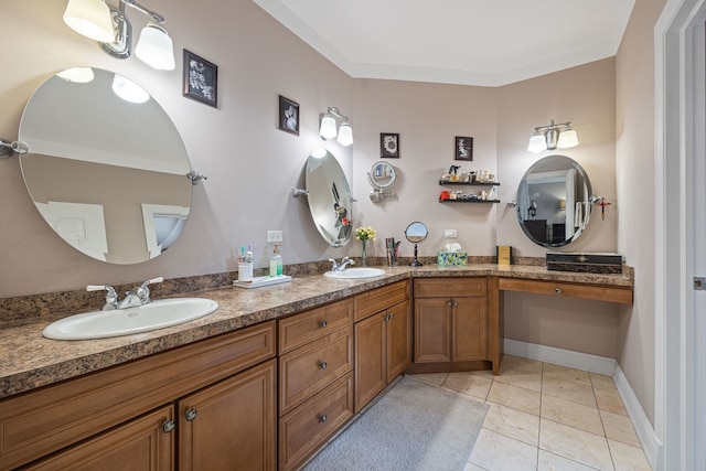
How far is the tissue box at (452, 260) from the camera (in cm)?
277.9
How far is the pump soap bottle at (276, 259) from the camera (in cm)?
192.0
